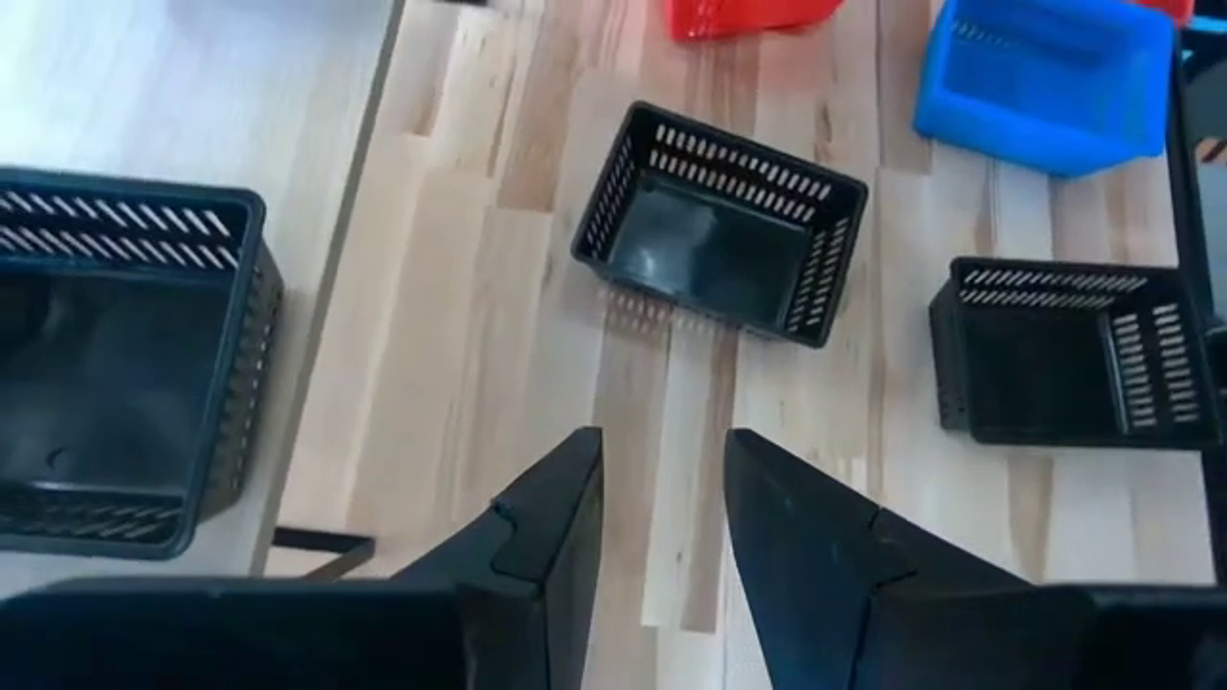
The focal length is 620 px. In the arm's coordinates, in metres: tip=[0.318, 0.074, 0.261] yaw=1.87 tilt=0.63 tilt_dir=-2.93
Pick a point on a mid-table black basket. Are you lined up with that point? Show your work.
Mid-table black basket: at (719, 219)
Where the gripper would land, going straight down: (609, 507)
Error right in the picture ~ 0.075 m
Error up in the picture ~ 0.192 m
Picture right, in the arm's axes = (cos(yaw), sin(yaw)) = (cos(1.87), sin(1.87)) = (-0.295, 0.956)
Picture up, in the arm's axes = (-sin(yaw), cos(yaw)) = (-0.956, -0.295)
Move = error right * picture right + error up * picture up = 0.075 * (-0.295, 0.956) + 0.192 * (-0.956, -0.295) = (-0.206, 0.015) m
New position = tip + move = (0.318, 0.074) + (-0.206, 0.015) = (0.112, 0.089) m
Distance to move = sqrt((-0.206)**2 + 0.015**2) = 0.207 m
Lined up (within 0.02 m)? 0.207 >= 0.02, so no
